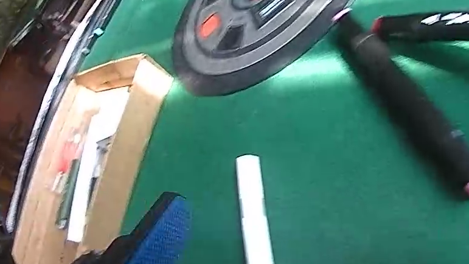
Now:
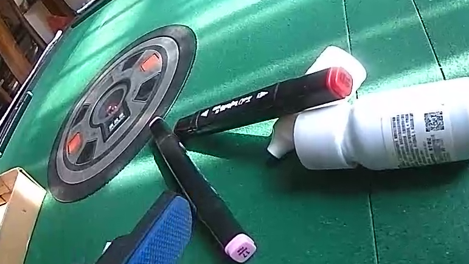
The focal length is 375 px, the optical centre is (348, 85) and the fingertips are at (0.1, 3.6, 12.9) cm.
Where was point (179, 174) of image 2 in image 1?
[383, 83]
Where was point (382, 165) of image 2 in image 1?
out of view
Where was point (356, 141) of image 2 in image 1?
out of view
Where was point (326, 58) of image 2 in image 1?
out of view
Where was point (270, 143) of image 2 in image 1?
out of view
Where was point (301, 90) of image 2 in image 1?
out of view
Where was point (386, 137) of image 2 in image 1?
out of view
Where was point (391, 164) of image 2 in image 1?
out of view
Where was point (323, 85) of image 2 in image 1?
out of view
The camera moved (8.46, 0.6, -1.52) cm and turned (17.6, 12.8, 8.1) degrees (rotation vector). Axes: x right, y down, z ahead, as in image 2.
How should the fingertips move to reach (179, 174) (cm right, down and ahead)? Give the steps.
In image 1: (383, 83)
Lens distortion: too large to triangulate
Depth by eye ≈ 20.2 cm
Right of the camera ≈ -10.0 cm
Down from the camera ≈ 5.3 cm
From the fingertips = (right, down, depth) - fingertips = (-10.0, 5.3, 20.2) - (0.1, 3.6, 12.9) = (-10.1, 1.7, 7.3) cm
Would the fingertips close on that exact spot? no
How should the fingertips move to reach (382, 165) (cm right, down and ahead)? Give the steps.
In image 1: out of view, so can't triangulate
Depth by eye ≈ 15.3 cm
Right of the camera = (x - centre x) · depth / focal length = (382 - 348) · 15.3 / 375 = 1.4 cm
Down from the camera = (y - centre y) · depth / focal length = (165 - 85) · 15.3 / 375 = 3.3 cm
From the fingertips = (right, down, depth) - fingertips = (1.4, 3.3, 15.3) - (0.1, 3.6, 12.9) = (1.3, -0.3, 2.4) cm
Would the fingertips close on that exact spot? no
